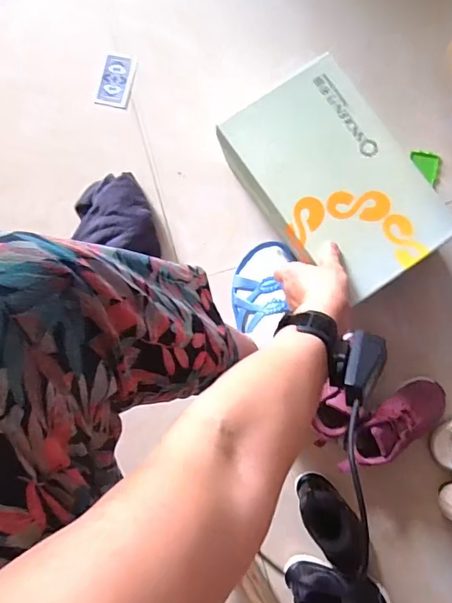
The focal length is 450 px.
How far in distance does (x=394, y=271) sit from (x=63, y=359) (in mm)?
423

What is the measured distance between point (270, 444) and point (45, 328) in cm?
16.4

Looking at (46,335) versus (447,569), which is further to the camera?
(447,569)

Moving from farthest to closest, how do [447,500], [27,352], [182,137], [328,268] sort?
[182,137]
[447,500]
[328,268]
[27,352]

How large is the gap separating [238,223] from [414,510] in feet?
1.661

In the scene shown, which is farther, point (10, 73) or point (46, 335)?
point (10, 73)

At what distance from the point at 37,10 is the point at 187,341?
0.700 meters

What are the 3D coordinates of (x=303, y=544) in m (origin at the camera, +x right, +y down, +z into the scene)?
(0.121, 0.378, 0.699)

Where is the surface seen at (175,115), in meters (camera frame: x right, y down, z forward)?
(-0.082, -0.304, 0.736)

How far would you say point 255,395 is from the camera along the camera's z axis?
1.041ft

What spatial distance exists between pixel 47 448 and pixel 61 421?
1.8 centimetres

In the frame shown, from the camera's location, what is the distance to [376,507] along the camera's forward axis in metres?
0.681

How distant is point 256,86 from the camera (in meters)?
0.736

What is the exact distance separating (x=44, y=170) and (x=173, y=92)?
0.817 feet

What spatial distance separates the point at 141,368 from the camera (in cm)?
36.8

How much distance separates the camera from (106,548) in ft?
0.561

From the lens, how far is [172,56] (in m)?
0.747

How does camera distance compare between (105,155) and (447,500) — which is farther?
(105,155)

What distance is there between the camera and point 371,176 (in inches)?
23.12

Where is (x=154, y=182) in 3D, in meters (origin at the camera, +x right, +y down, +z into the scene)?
(-0.116, -0.194, 0.734)

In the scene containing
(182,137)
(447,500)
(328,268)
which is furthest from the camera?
(182,137)

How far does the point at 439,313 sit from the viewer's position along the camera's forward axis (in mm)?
683

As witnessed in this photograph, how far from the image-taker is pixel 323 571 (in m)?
0.638
